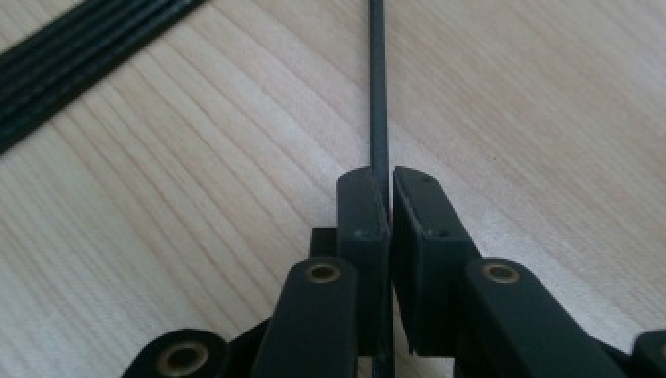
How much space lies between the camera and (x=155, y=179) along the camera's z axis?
4.94 inches

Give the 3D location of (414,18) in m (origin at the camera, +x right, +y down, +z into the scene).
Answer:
(0.026, -0.055, 0.137)

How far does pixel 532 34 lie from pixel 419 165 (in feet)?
0.192

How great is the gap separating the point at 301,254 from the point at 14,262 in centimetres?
7.9

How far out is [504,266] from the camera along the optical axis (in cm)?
7.2

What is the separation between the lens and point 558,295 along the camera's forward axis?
0.108 m

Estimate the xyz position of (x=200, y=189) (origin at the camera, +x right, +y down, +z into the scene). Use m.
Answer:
(-0.038, 0.000, 0.124)

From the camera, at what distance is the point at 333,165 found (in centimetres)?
12.3

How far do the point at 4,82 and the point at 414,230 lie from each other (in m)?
0.137

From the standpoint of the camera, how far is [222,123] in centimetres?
13.0

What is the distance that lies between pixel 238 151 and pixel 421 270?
0.073 m

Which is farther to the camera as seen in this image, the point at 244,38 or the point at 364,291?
the point at 244,38

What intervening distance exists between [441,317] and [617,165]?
0.080 meters

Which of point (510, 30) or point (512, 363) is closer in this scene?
point (512, 363)

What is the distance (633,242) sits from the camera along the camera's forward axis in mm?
111

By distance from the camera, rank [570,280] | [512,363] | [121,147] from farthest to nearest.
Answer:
[121,147] > [570,280] > [512,363]

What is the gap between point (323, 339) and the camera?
5.6cm

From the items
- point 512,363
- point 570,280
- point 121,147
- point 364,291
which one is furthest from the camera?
point 121,147

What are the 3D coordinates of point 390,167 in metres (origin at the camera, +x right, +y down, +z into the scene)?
(0.016, -0.006, 0.118)

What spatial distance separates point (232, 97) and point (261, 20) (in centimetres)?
3.0

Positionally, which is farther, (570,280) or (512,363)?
(570,280)

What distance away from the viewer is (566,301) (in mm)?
108

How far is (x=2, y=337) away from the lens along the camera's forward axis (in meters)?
0.114
